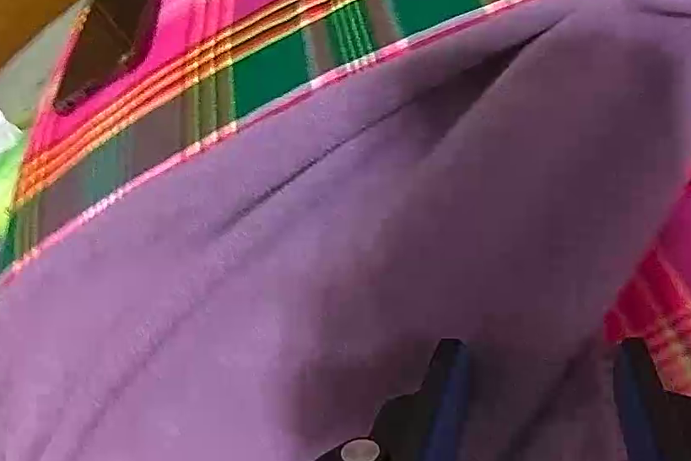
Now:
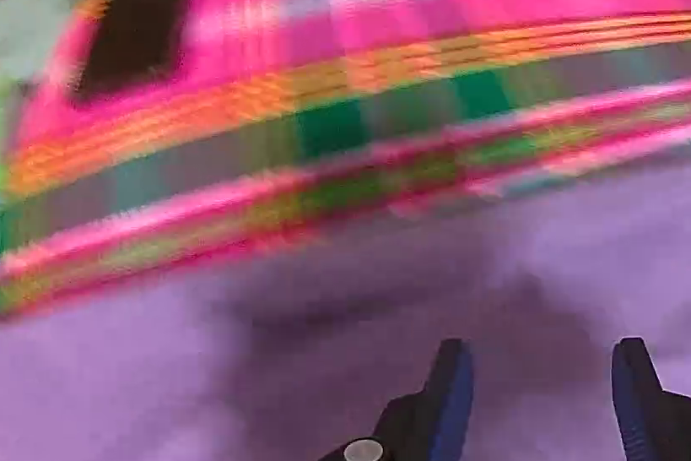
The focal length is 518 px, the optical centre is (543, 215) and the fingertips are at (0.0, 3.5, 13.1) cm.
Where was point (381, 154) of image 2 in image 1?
[322, 87]
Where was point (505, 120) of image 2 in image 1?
[472, 18]
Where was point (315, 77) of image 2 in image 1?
[265, 22]
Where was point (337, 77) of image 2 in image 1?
[288, 15]
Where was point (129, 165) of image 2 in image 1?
[101, 154]
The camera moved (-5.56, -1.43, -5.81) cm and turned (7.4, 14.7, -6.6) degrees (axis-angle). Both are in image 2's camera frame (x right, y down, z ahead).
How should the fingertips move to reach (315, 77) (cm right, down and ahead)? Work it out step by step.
Match in image 1: (265, 22)
Lens distortion: too large to triangulate
Depth ≈ 24.0 cm
Right of the camera ≈ -11.7 cm
Down from the camera ≈ -7.1 cm
Offset = (right, down, depth) − fingertips = (-11.7, -7.1, 24.0) − (0.0, 3.5, 13.1) = (-11.7, -10.6, 10.9) cm
Is that point where the fingertips would close? no
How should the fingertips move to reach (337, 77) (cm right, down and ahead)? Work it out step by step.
Match in image 1: (288, 15)
Lens distortion: too large to triangulate
Depth ≈ 24.3 cm
Right of the camera ≈ -10.5 cm
Down from the camera ≈ -7.1 cm
Offset = (right, down, depth) − fingertips = (-10.5, -7.1, 24.3) − (0.0, 3.5, 13.1) = (-10.5, -10.6, 11.2) cm
Is that point where the fingertips would close? no
